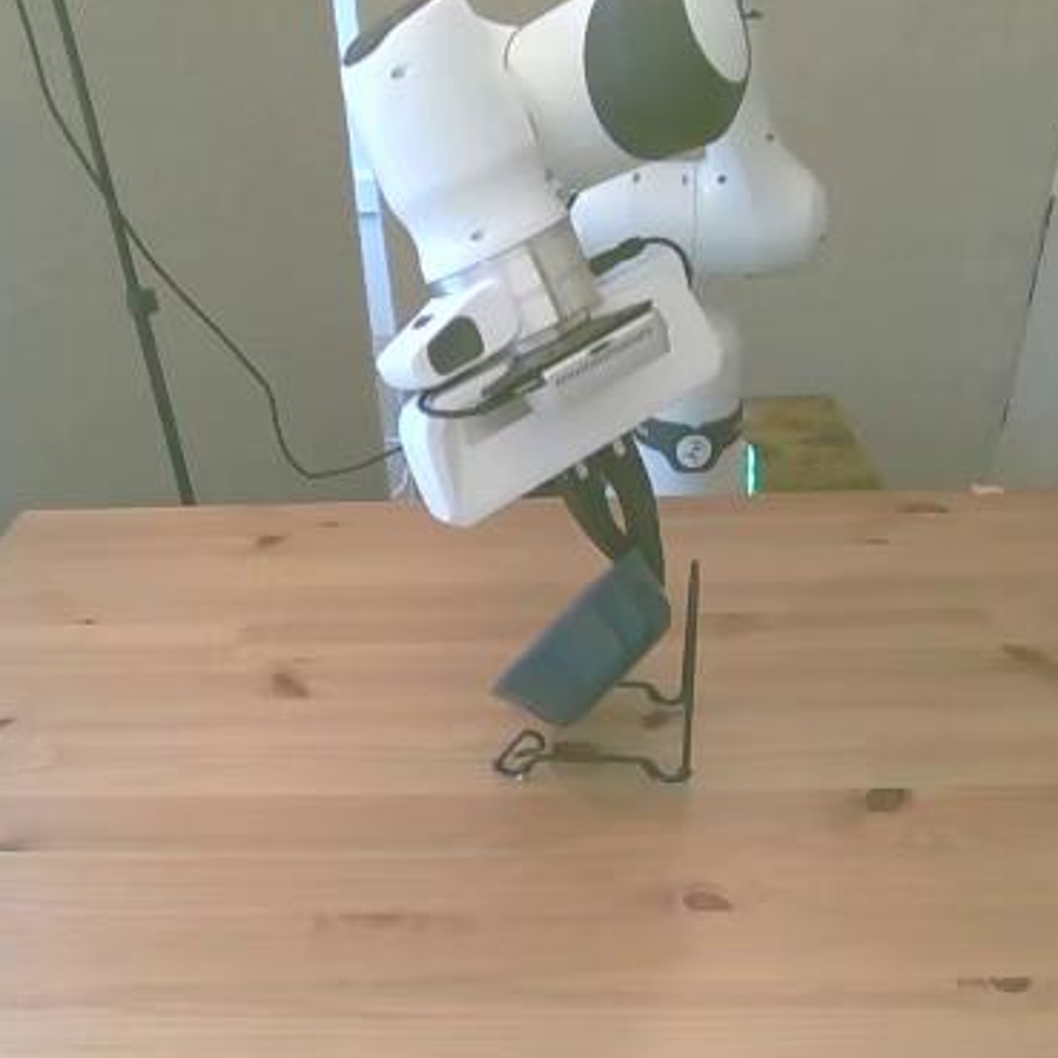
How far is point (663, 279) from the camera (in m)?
0.656
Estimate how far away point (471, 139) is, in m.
0.570
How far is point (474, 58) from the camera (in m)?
0.570
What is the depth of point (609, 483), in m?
0.676
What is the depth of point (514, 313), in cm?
59.9
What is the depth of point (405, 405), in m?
0.632
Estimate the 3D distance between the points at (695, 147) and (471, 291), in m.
0.141
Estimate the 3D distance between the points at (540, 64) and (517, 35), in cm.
4.1
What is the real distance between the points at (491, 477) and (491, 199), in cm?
14.8
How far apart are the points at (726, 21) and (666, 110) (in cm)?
5.6
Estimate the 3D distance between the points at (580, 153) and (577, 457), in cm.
16.7
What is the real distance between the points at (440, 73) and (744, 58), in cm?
16.1
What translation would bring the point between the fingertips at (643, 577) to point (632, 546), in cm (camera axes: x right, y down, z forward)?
-0.9, -1.9, -2.0
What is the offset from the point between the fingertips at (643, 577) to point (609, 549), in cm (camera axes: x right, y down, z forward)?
-2.3, -1.7, -1.5
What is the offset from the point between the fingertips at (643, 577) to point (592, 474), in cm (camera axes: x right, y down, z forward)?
-3.5, -6.1, -3.9
